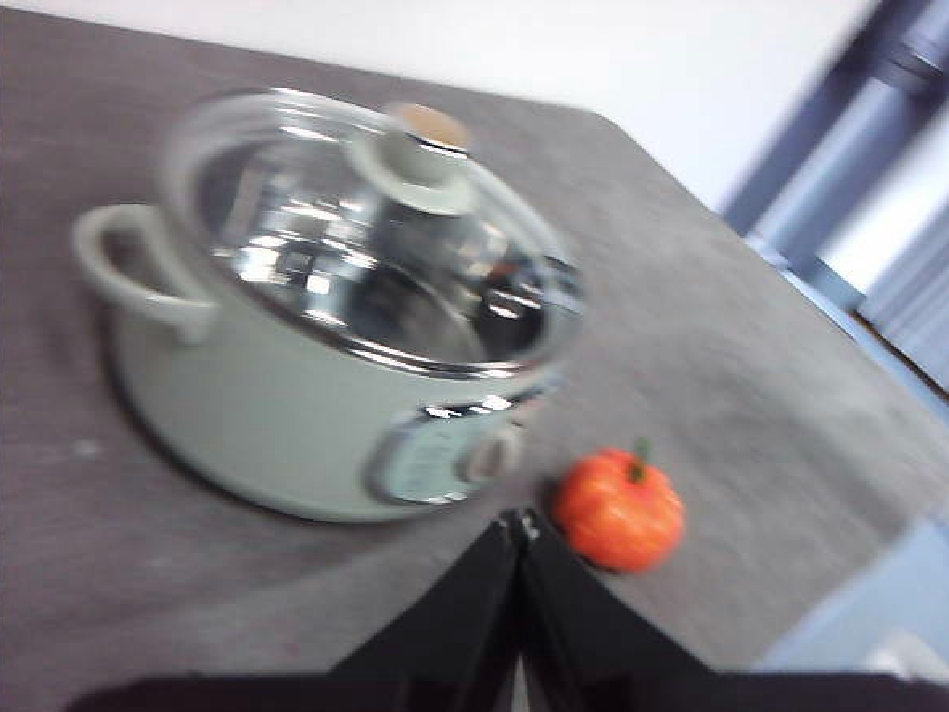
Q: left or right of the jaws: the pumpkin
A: right
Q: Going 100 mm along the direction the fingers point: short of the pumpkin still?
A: yes
